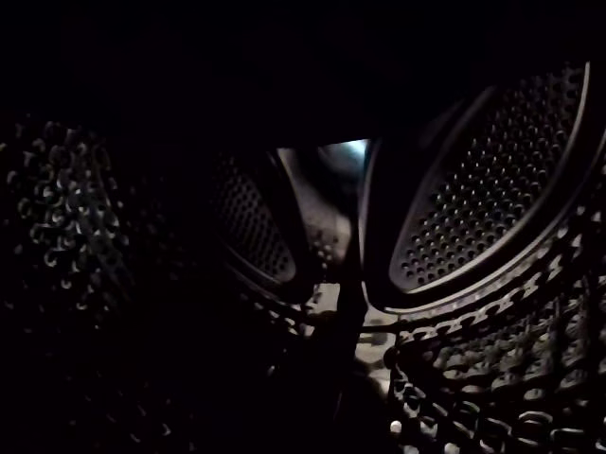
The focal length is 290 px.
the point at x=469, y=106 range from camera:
16.6 cm
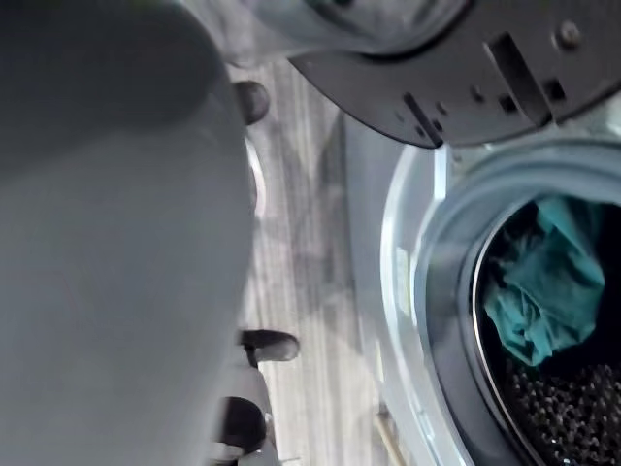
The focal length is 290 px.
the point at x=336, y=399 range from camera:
72.3 cm
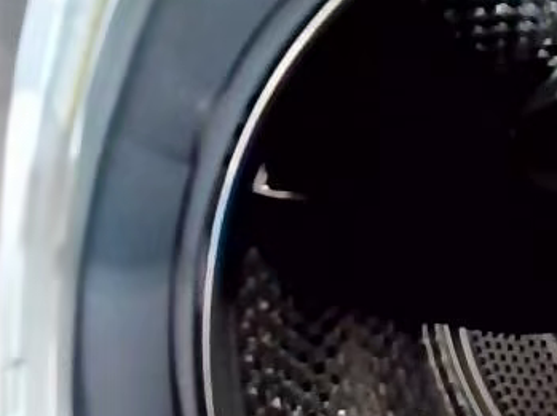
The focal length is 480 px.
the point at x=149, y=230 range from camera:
13.9 cm
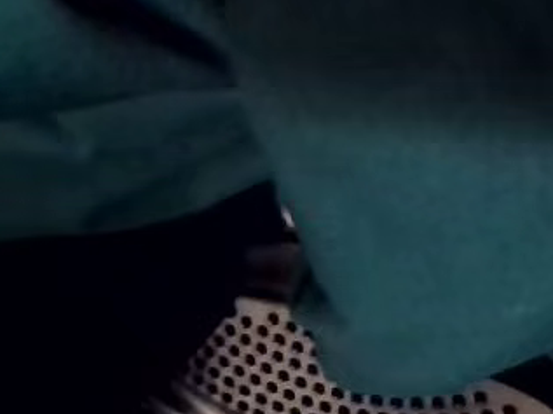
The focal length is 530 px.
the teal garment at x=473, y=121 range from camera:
5.5 cm
